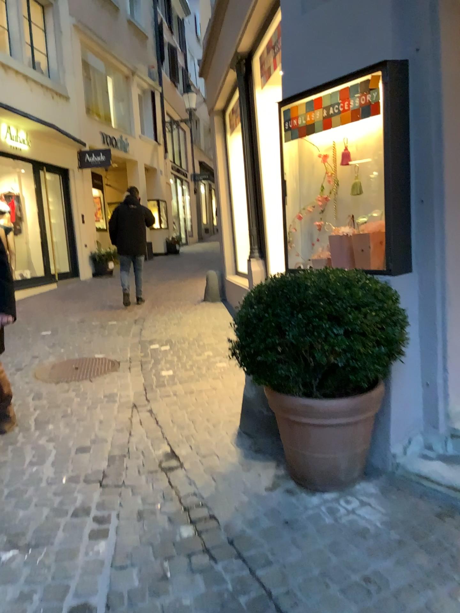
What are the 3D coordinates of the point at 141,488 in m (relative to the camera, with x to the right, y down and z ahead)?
(-0.42, 0.91, 2.45)

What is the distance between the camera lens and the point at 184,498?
2.34 meters

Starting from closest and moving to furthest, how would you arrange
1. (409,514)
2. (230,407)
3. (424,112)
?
(409,514), (424,112), (230,407)

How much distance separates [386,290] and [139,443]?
1.65m

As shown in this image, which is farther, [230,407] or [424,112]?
[230,407]

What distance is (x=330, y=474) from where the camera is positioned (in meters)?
2.29

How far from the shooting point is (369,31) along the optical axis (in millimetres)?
2389

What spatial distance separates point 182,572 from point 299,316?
105 centimetres

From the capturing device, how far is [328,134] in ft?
9.18

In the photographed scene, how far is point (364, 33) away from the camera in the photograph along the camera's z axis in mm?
2404

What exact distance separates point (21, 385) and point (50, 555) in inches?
89.1

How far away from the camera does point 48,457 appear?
110 inches

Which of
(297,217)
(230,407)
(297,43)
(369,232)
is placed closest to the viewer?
(369,232)

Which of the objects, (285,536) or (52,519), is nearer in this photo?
(285,536)

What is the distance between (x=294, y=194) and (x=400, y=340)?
3.86 ft

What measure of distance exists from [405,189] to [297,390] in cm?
105

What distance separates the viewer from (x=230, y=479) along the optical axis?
249 cm

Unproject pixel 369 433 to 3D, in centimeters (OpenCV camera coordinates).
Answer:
(65, 62, 236)

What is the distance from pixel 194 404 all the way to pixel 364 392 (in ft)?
4.98

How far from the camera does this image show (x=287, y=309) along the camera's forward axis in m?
2.07

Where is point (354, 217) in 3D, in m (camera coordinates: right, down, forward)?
(0.66, -0.43, 2.67)

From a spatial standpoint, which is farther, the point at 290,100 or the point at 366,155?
the point at 290,100

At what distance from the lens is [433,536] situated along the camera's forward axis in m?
1.98
